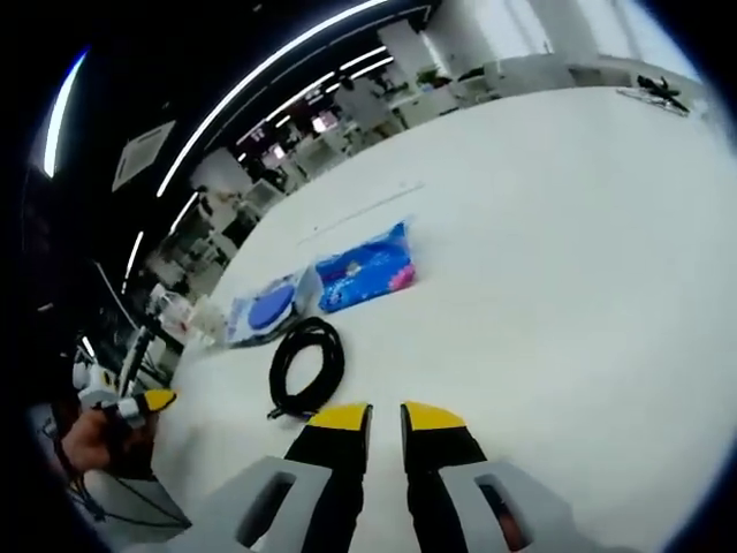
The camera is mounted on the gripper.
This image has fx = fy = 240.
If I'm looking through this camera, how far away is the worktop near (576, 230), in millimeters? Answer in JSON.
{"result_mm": 176}

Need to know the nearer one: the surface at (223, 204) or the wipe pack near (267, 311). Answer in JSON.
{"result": "wipe pack near (267, 311)"}

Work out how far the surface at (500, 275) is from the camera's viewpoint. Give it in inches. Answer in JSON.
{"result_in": 8}

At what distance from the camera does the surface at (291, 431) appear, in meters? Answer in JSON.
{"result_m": 0.20}

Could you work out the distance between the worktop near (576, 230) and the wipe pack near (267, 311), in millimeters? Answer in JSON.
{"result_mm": 410}

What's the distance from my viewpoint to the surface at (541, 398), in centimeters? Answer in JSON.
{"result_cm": 12}

